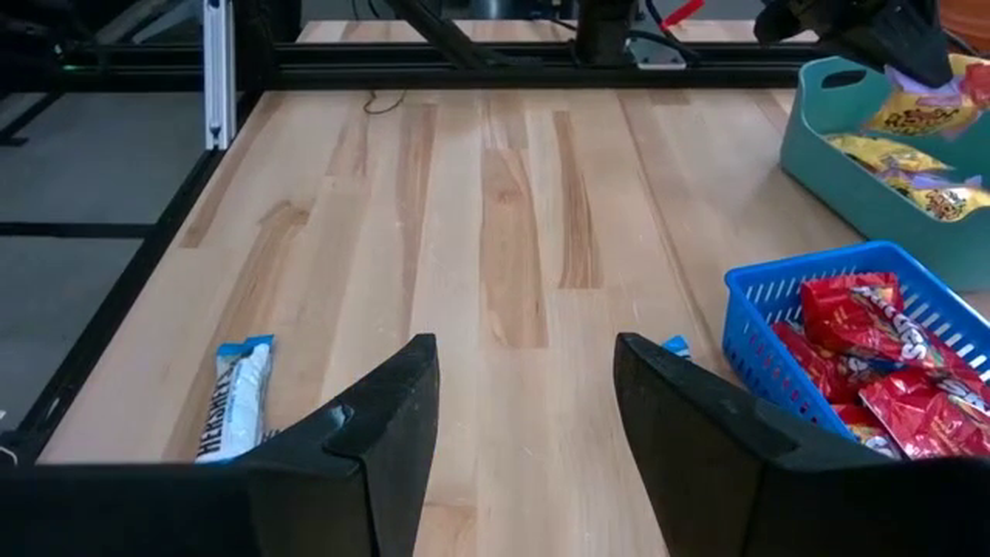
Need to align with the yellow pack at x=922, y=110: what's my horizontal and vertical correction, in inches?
10.9in to the right, then 1.6in up
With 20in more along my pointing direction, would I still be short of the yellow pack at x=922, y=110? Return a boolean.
False
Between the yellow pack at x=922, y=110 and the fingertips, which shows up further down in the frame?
The fingertips
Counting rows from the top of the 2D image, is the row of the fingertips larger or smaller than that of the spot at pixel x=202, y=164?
Larger
